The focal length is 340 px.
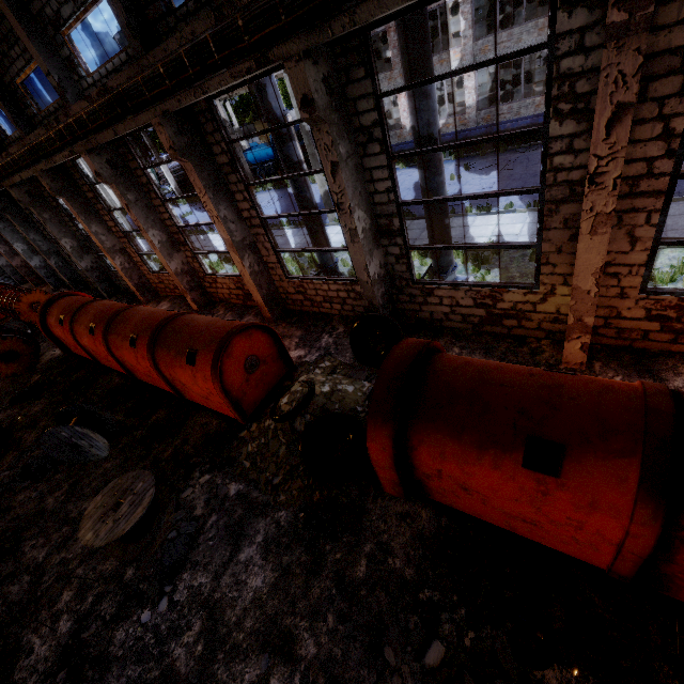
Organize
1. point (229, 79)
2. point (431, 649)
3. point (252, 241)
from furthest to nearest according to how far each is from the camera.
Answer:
point (252, 241)
point (229, 79)
point (431, 649)

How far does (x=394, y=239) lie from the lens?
8.21 m

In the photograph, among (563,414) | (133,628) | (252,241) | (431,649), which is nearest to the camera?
(563,414)

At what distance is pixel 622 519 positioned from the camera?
149 inches

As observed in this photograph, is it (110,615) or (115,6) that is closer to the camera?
(110,615)

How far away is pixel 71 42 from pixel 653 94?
13683 millimetres

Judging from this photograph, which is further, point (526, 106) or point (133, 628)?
point (526, 106)

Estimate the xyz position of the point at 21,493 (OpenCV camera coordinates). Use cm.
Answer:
(-872, 412, 932)

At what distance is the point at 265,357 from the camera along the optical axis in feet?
29.4

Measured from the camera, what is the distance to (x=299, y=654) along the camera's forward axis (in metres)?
4.87

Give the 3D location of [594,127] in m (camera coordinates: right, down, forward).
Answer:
(3.35, -2.84, 4.54)

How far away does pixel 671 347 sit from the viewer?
6629 millimetres

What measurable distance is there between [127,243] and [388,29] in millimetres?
20397

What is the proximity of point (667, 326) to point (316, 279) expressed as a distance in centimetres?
825

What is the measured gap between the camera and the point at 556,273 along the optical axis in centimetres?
681

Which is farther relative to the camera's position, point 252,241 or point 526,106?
point 526,106

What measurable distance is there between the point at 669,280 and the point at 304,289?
988cm

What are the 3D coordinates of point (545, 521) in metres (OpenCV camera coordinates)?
(2.67, 2.35, 4.49)

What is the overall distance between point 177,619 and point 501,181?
20044 mm

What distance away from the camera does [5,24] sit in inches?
400

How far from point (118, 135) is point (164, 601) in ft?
36.5

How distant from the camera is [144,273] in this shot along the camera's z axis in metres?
16.8

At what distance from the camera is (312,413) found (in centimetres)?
764
